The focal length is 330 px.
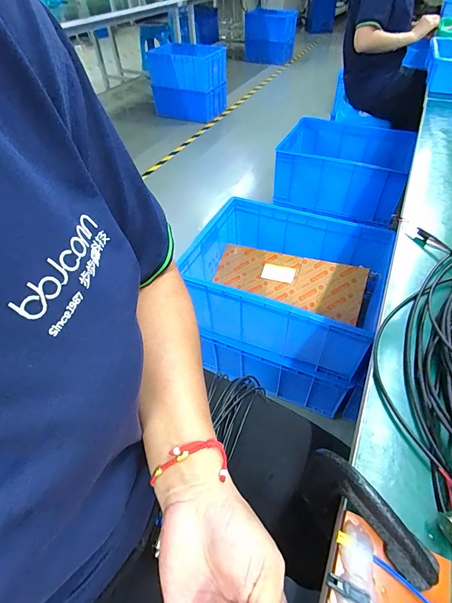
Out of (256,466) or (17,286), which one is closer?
(17,286)

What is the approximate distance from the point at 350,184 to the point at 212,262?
69.5 cm

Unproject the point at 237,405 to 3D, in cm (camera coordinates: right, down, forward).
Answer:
(1.6, 13.6, 43.0)

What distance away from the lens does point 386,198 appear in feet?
4.074

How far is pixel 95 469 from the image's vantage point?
195mm

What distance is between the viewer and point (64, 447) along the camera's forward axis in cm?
17.0

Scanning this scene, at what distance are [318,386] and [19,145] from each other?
875 mm

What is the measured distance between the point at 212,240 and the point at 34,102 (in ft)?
2.795

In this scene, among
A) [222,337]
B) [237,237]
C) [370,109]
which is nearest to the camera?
[222,337]

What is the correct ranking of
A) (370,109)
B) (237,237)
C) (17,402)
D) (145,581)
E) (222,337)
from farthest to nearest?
(370,109) → (237,237) → (222,337) → (145,581) → (17,402)

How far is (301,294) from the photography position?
3.162 feet

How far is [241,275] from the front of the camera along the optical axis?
1048 millimetres

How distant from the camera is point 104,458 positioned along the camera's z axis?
0.199m

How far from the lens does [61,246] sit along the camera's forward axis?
0.576 feet

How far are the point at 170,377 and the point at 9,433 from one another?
0.149m

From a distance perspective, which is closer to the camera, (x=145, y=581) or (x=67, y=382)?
(x=67, y=382)

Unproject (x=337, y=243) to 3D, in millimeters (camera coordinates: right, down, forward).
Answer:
(349, -181, 1008)

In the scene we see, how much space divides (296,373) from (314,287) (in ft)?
0.832

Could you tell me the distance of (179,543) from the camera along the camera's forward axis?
0.747 ft

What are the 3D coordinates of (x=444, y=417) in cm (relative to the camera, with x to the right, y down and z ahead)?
(18.5, 9.8, 27.3)

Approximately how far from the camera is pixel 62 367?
17.0 cm

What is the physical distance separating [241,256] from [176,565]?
0.916m

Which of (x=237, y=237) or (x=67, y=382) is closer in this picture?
(x=67, y=382)
